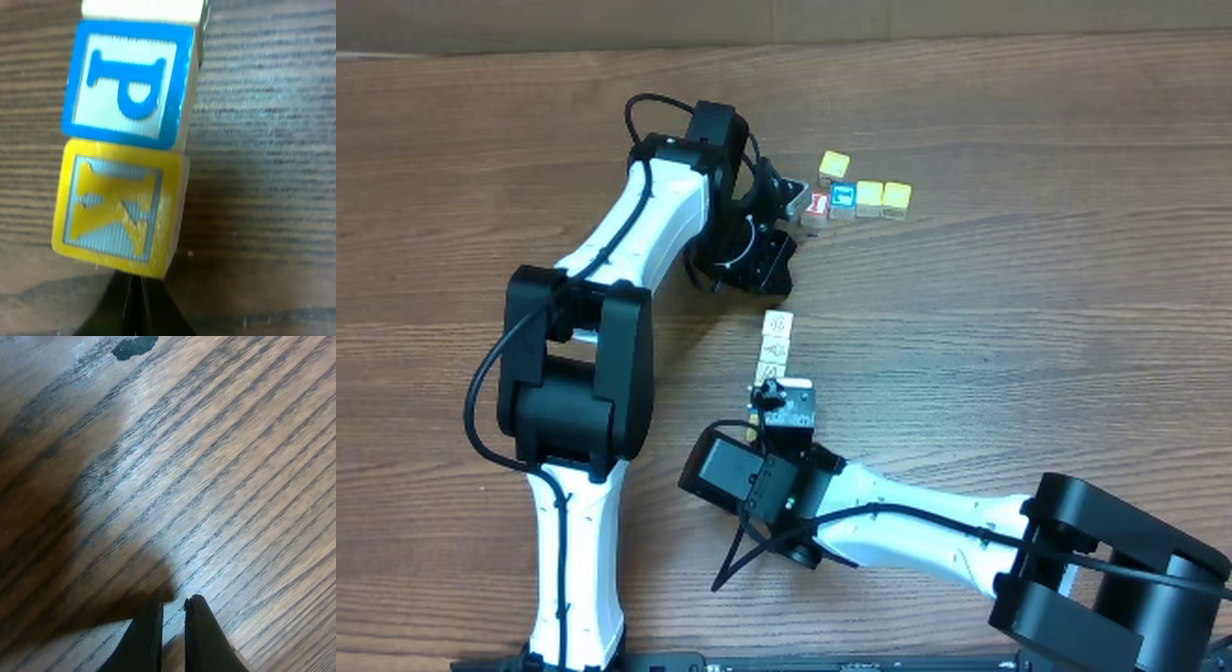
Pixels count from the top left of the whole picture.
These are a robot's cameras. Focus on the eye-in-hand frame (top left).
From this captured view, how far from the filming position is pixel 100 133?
74 mm

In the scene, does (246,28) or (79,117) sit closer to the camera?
(79,117)

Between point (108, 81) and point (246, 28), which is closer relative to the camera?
point (108, 81)

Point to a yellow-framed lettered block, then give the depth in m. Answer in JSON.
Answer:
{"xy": [118, 210], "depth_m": 0.073}

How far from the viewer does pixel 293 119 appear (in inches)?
3.83

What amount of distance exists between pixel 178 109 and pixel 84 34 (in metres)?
0.031

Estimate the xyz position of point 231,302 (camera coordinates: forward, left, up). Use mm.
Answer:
(99, -20, -43)

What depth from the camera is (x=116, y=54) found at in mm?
73

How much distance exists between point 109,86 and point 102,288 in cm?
7.0

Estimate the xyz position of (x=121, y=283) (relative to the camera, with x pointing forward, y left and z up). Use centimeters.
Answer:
(7.5, 1.2, -2.9)

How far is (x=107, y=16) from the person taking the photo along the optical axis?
74 mm

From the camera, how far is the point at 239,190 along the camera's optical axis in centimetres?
9.9

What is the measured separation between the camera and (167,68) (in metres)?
0.072

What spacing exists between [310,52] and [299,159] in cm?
3.3

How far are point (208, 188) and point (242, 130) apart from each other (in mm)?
21

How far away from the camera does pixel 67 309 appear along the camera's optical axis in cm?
10.6

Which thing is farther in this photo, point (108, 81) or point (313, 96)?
point (313, 96)

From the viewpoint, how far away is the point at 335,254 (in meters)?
0.095

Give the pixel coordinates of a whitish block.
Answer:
(142, 7)
